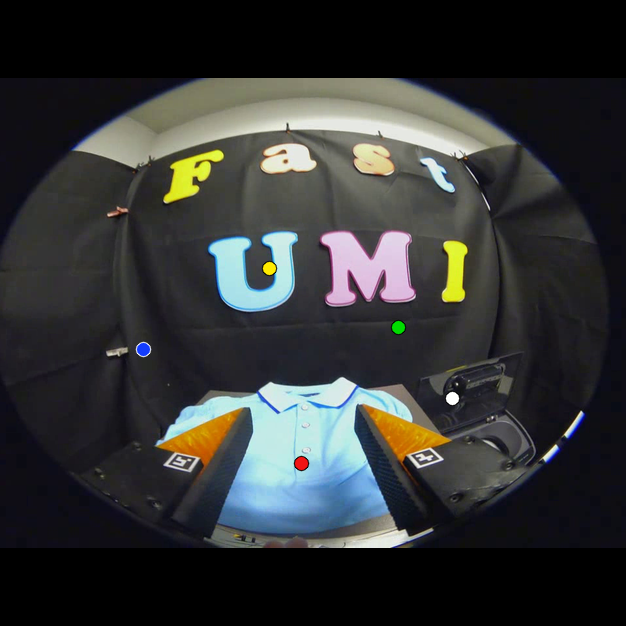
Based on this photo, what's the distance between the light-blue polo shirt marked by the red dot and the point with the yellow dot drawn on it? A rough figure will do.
70 centimeters
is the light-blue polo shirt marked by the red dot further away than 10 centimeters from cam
yes
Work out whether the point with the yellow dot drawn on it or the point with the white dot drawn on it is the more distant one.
the point with the yellow dot drawn on it
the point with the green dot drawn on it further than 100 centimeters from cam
no
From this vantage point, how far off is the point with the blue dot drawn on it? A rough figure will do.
71 centimeters
